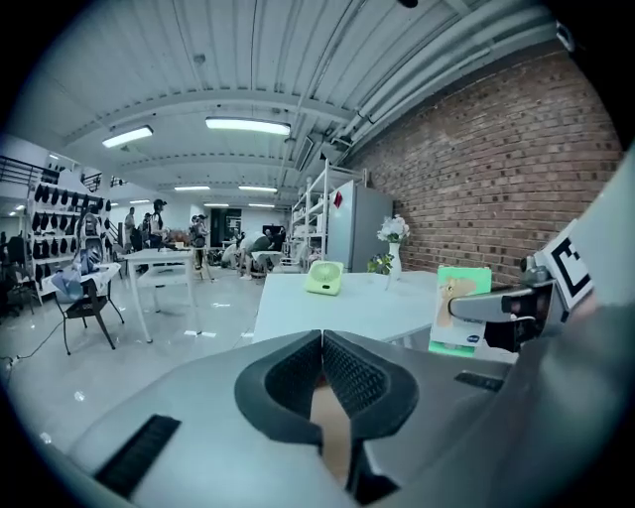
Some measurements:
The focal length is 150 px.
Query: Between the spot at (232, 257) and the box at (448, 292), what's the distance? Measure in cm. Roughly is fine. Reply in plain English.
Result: distance from the spot at (232, 257) to the box at (448, 292) is roughly 441 centimeters
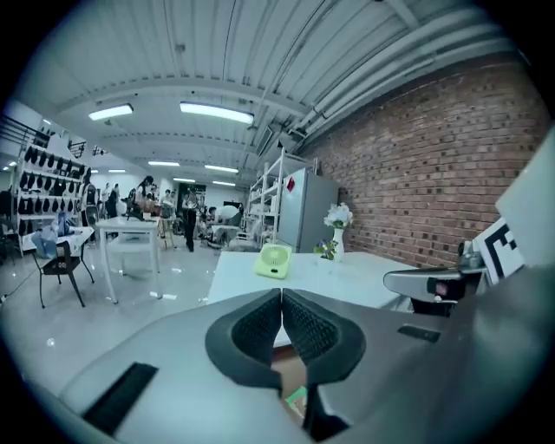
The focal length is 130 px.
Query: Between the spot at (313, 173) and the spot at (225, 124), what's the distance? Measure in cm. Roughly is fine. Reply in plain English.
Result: distance from the spot at (313, 173) to the spot at (225, 124) is roughly 224 centimeters
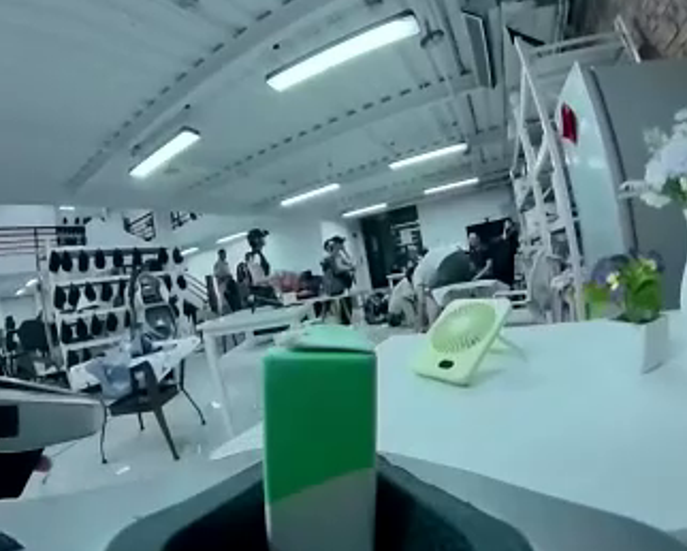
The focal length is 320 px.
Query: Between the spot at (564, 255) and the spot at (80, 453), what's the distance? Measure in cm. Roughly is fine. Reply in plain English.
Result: distance from the spot at (564, 255) to the spot at (80, 453) is roughly 368 centimeters
